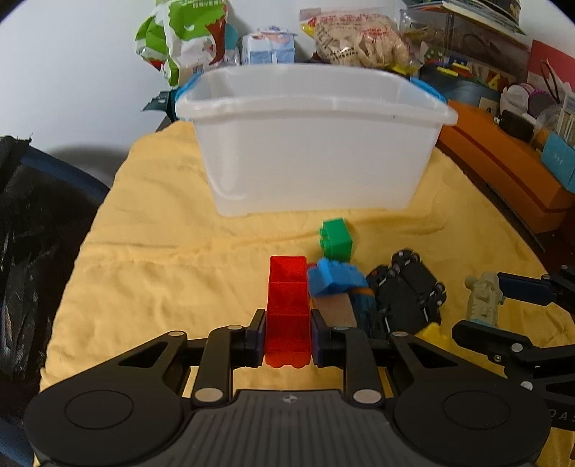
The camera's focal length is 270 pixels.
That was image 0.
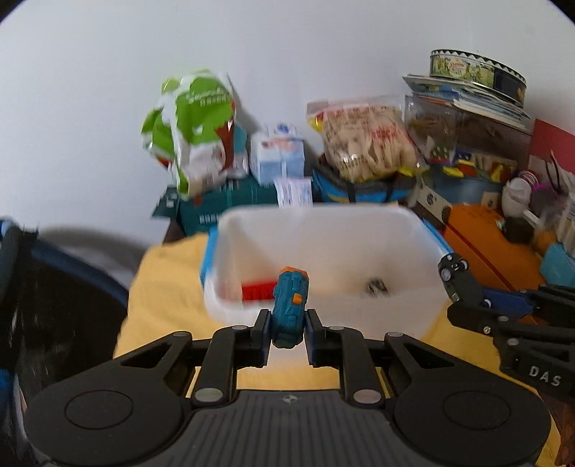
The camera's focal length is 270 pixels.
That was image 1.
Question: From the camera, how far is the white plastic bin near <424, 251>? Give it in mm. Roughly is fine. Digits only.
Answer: 320

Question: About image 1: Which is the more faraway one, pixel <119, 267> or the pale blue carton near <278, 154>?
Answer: pixel <119, 267>

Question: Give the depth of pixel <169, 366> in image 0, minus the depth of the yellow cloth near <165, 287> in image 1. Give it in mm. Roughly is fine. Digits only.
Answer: -355

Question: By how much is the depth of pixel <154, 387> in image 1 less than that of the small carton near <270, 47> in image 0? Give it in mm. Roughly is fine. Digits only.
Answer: 376

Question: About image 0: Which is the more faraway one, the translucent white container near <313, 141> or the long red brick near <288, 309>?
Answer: translucent white container

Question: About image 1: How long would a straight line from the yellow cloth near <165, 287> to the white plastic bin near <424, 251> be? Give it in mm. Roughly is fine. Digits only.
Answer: 408

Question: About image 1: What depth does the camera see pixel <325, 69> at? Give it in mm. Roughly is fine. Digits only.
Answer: 569

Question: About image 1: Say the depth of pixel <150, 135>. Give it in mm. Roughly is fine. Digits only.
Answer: 499

